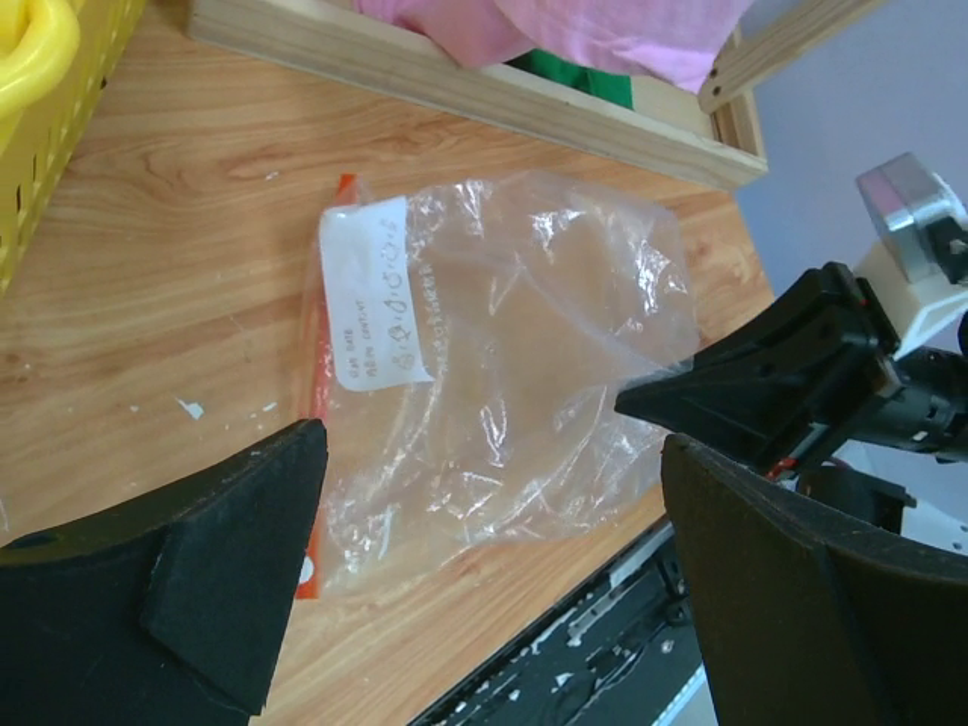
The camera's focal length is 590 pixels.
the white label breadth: 0.050 meters
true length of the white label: 0.110 meters
